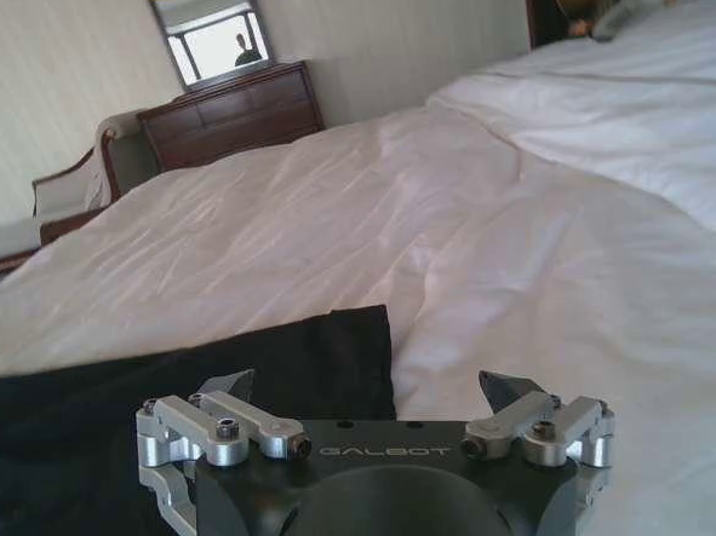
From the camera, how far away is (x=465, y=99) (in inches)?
53.88

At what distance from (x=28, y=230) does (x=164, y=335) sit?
11.037ft

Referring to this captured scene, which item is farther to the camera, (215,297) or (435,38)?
(435,38)

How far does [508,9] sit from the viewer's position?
11.014 feet

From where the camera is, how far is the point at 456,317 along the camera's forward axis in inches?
16.97

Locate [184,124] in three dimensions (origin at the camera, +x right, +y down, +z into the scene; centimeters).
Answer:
(-114.7, -95.4, 310.6)

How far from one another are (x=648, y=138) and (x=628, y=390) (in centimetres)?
39.3

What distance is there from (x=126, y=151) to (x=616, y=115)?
10.162ft

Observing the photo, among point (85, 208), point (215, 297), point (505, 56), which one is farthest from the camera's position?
point (505, 56)

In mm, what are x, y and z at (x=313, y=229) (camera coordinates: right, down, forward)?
(-71, -60, 744)

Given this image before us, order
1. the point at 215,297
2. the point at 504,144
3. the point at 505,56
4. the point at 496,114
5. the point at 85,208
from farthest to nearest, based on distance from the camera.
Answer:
the point at 505,56, the point at 85,208, the point at 496,114, the point at 504,144, the point at 215,297

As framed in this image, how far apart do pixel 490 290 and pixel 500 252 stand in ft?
0.22

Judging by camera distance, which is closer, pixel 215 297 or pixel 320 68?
pixel 215 297

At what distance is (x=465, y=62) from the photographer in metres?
3.48

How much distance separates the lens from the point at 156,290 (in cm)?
68.0

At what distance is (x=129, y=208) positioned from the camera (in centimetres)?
136.6

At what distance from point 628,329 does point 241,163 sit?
127.4 centimetres

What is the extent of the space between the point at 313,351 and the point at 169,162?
10.342 ft

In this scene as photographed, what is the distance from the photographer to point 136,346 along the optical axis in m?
0.54

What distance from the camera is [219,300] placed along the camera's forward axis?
0.59 m

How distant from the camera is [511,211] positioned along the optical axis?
575 millimetres

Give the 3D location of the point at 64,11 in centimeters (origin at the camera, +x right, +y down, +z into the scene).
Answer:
(-203.3, -178.4, 322.0)
